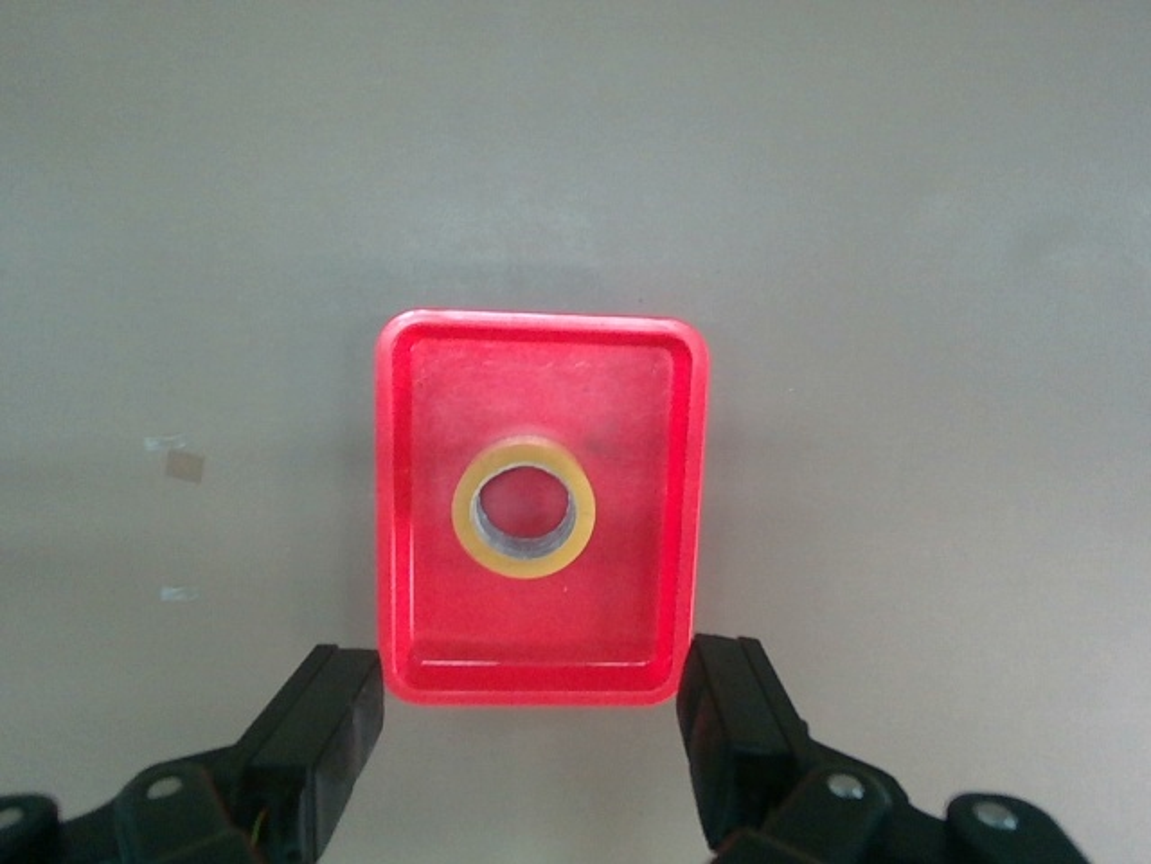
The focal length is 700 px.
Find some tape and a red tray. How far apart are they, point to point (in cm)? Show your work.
Tape: at (513, 557), depth ≈ 56.4 cm
Red tray: at (542, 436), depth ≈ 59.1 cm
Offset across the image ≈ 10.0 cm
Depth offset = 59.1 - 56.4 = 2.7 cm
Total distance = √(offset across the image² + depth offset²) = √(10.0² + 2.7²) = 10.4 cm
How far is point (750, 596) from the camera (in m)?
0.62
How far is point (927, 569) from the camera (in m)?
0.63
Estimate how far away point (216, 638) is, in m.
0.60
